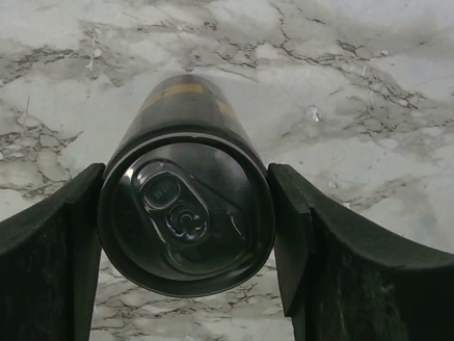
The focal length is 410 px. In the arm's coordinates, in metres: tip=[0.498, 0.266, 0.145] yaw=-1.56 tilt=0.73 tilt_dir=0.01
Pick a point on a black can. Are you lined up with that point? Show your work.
Black can: pixel (187, 228)
Going straight down, the gripper lands at: (190, 170)
Offset right in the image ≈ 0.000 m
Offset up in the image ≈ -0.010 m
Image right, in the arm's axes = (cos(yaw), sin(yaw)) = (cos(-1.56), sin(-1.56)) = (0.011, -1.000)
Image up, in the arm's axes = (-sin(yaw), cos(yaw)) = (1.000, 0.011)
Move = offset right × image right + offset up × image up = 0.000 × (0.011, -1.000) + (-0.010) × (1.000, 0.011) = (-0.010, 0.000) m
Target = tip + move = (0.498, 0.266) + (-0.010, 0.000) = (0.488, 0.266) m
Length of the move = √((-0.010)² + 0.000²) = 0.010 m
Lined up (within 0.02 m)? 0.010 < 0.02, so yes
